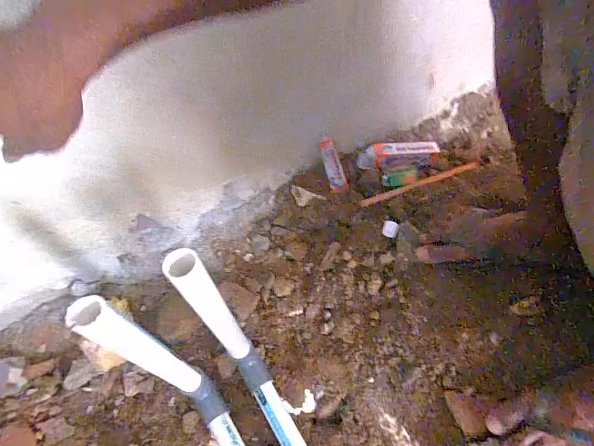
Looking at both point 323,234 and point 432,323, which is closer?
point 432,323

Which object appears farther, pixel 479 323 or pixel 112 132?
pixel 479 323

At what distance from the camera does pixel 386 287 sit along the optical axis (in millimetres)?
608

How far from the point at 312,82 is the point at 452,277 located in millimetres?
417

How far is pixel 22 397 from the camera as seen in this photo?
56.3 cm

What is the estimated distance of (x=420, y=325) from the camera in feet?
1.864

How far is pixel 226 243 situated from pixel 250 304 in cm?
13.9

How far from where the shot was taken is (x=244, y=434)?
0.539 m

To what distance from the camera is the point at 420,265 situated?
59.9 cm

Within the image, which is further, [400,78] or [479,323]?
[400,78]

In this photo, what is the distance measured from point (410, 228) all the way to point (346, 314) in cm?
19.1

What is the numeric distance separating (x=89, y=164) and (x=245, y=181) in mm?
271

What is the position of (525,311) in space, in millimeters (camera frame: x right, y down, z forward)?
(329, 127, 506)

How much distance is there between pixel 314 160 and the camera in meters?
0.733

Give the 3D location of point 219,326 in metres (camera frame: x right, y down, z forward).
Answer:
(-0.097, 0.129, 0.440)

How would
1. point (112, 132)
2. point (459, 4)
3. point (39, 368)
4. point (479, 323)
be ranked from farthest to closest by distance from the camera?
1. point (459, 4)
2. point (39, 368)
3. point (479, 323)
4. point (112, 132)

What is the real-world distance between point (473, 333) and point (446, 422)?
13.6cm

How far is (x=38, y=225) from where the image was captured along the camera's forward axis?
1.654 ft

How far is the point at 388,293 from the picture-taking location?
0.605 m

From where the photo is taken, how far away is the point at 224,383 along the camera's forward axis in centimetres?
58.0

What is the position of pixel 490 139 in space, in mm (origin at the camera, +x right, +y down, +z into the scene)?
(465, -200, 843)

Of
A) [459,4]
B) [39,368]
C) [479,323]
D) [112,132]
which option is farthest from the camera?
[459,4]

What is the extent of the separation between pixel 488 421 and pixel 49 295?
0.721 meters
